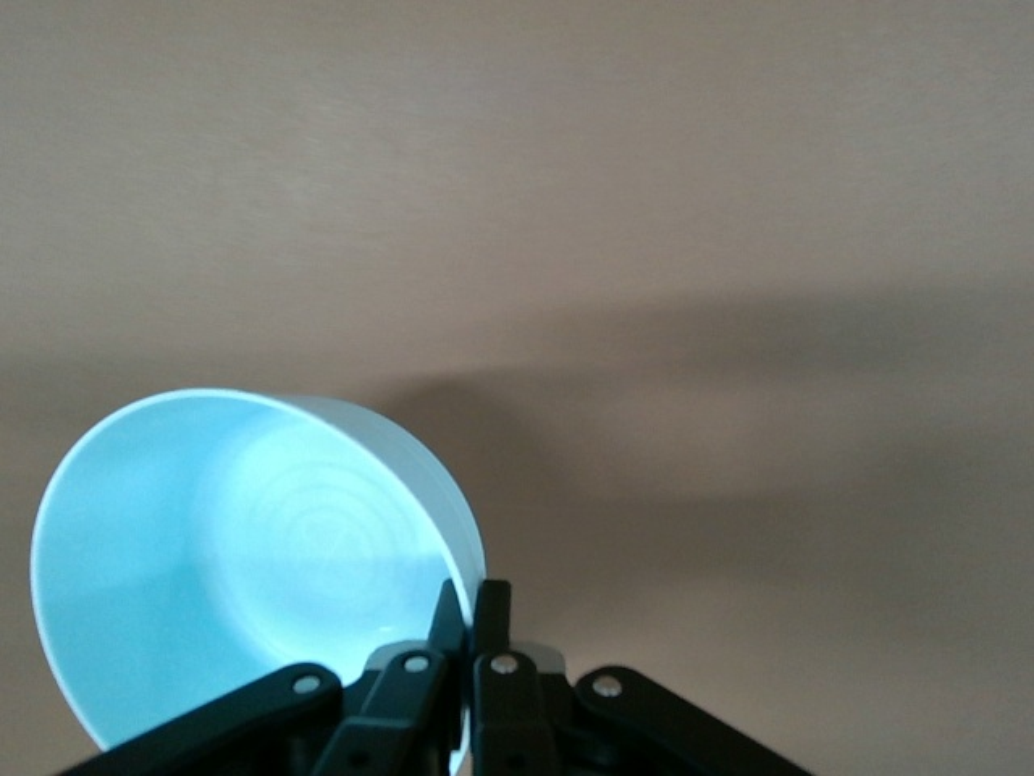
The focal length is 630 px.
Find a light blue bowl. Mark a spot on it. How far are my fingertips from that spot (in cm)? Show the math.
Where the fingertips would meet: at (479, 618), depth: about 16.4 cm
Light blue bowl: at (228, 537), depth: about 18.6 cm
Ahead = object depth - fingertip depth = 18.6 - 16.4 = 2.2 cm
Right of the fingertips: about -7.7 cm
Down from the fingertips: about -1.6 cm
Straight-line distance = sqrt(ahead^2 + right^2 + down^2) = sqrt(2.2^2 + (-7.7)^2 + (-1.6)^2) = 8.2 cm
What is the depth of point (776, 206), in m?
0.211
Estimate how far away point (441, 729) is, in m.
0.113
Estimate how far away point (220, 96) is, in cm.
21.9
